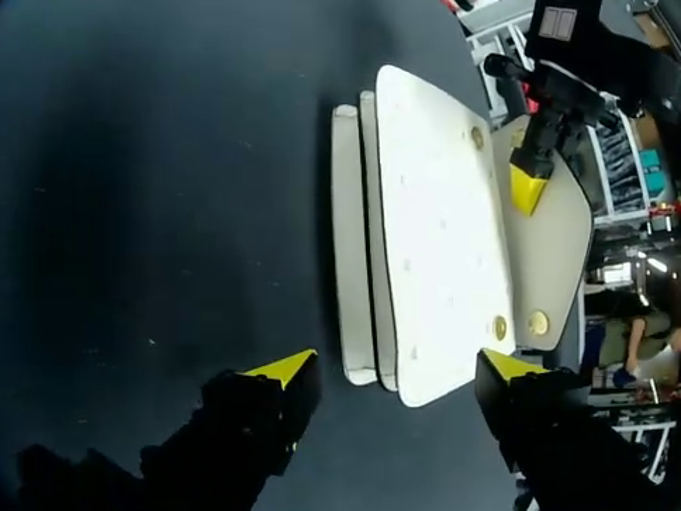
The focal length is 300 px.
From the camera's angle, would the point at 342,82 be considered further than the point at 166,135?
Yes

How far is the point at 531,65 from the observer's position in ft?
6.81

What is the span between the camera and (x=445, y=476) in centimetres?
24.3

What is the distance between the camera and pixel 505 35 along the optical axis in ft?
7.76

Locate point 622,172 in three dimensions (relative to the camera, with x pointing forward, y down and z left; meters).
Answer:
(1.540, -0.677, -2.271)

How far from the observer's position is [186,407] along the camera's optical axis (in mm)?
117

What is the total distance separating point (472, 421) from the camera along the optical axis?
28.8 centimetres

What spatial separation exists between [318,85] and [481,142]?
139 millimetres

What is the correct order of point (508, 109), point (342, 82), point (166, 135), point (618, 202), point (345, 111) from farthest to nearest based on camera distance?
point (618, 202)
point (508, 109)
point (342, 82)
point (345, 111)
point (166, 135)

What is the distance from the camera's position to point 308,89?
0.19 metres

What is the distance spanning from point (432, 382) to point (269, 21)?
0.857ft

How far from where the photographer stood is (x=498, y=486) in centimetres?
34.6

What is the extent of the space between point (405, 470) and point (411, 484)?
0.079ft

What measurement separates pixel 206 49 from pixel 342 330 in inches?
7.45

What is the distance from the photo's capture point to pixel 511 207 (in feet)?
0.68

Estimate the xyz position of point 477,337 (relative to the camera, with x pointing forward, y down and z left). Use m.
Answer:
(0.174, 0.055, -0.087)

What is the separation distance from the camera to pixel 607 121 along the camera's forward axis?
0.488ft

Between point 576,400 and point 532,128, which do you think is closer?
point 576,400

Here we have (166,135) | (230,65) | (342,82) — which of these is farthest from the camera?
(342,82)

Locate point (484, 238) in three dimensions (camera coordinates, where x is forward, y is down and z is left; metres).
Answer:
(0.193, -0.012, -0.102)

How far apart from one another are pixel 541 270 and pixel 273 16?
28.0 centimetres

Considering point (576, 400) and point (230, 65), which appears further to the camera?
point (230, 65)

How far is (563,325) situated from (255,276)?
0.670ft
